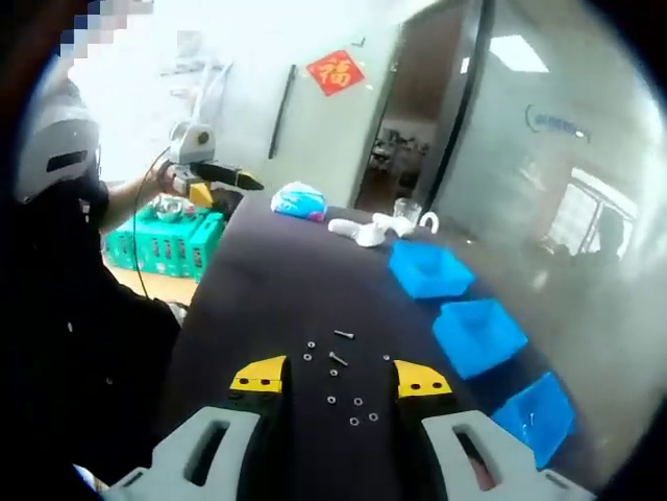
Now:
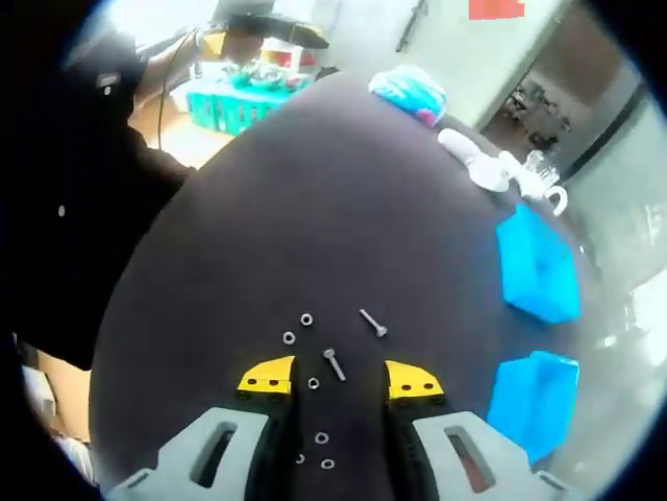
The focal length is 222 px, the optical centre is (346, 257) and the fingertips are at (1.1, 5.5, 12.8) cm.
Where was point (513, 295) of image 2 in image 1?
[416, 294]
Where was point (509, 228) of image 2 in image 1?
[394, 260]
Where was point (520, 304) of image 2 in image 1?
[425, 295]
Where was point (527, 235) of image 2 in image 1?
[410, 258]
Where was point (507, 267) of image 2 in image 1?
[404, 282]
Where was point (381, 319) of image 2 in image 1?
[347, 332]
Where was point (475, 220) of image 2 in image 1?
[372, 267]
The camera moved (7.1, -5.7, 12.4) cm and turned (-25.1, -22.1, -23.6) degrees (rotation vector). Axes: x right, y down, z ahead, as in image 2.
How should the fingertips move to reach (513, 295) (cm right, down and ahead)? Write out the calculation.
Same point in image 1: (416, 294)
Lens distortion: too large to triangulate
Depth ≈ 19.3 cm
Right of the camera ≈ 18.7 cm
Down from the camera ≈ 4.2 cm
Offset = (right, down, depth) − fingertips = (18.7, 4.2, 19.3) − (1.1, 5.5, 12.8) = (17.6, -1.3, 6.5) cm
Between the fingers? no
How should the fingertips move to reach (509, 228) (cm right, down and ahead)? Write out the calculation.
Same point in image 1: (394, 260)
Lens distortion: too large to triangulate
Depth ≈ 22.6 cm
Right of the camera ≈ 20.9 cm
Down from the camera ≈ -3.8 cm
Offset = (right, down, depth) − fingertips = (20.9, -3.8, 22.6) − (1.1, 5.5, 12.8) = (19.8, -9.3, 9.8) cm
Between the fingers? no
